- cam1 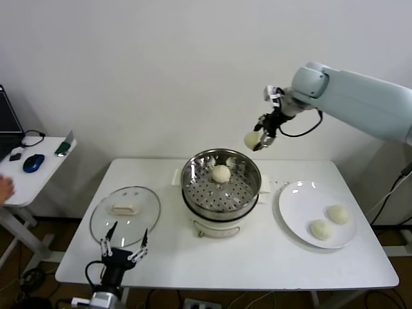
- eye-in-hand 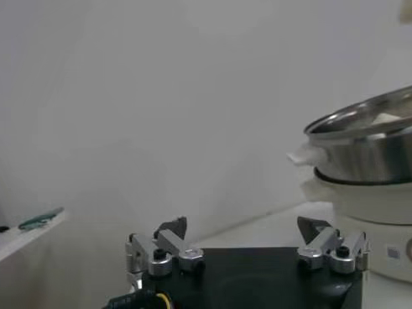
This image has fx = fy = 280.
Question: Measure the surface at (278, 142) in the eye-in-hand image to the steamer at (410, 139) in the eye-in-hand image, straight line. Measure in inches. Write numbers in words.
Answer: Seventeen inches.

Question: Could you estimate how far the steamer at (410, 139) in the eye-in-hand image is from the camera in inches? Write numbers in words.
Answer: Eleven inches.

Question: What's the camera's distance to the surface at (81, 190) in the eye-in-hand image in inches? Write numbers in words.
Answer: Thirty inches.

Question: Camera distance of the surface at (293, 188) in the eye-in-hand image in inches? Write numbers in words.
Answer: Twenty-eight inches.

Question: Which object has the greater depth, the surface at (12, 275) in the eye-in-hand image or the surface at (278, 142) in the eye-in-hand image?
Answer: The surface at (12, 275) in the eye-in-hand image.

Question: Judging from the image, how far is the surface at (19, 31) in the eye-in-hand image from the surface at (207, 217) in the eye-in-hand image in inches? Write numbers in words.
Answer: Twenty-six inches.

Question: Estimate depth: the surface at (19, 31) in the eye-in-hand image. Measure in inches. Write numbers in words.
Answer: Twenty-eight inches.

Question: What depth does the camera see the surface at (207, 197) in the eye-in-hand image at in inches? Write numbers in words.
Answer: Twenty-nine inches.

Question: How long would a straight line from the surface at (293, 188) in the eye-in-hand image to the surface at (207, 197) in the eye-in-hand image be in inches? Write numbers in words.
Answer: Nine inches.

